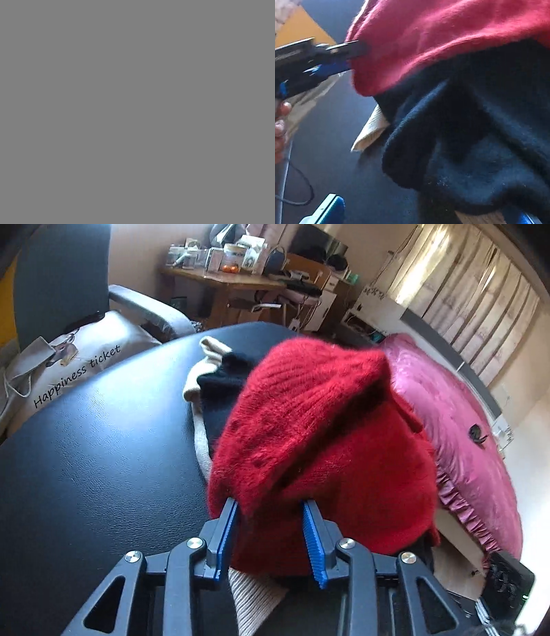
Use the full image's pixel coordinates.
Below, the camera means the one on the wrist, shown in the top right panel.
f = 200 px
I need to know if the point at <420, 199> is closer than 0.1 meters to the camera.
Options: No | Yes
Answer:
No
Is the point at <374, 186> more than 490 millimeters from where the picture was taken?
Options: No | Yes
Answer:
No
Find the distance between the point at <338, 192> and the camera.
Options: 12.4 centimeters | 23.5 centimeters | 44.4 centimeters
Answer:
23.5 centimeters
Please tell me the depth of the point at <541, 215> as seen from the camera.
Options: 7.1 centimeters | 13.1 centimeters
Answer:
7.1 centimeters
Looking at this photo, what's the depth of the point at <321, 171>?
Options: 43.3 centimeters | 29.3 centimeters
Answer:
29.3 centimeters
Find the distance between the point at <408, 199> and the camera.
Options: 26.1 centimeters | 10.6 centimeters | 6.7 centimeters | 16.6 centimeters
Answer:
16.6 centimeters
